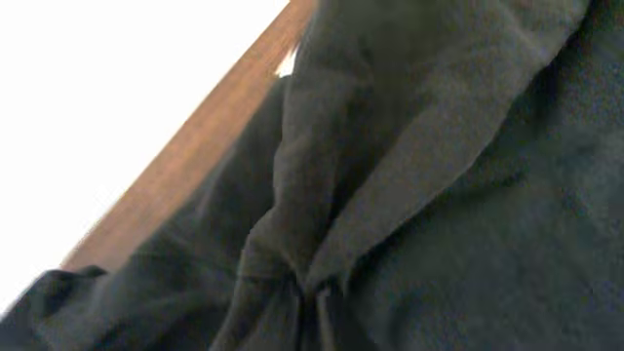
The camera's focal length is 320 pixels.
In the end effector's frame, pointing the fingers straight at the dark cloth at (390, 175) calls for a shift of 3 centimeters right and 2 centimeters up.
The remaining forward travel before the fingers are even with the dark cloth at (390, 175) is 3 centimeters.
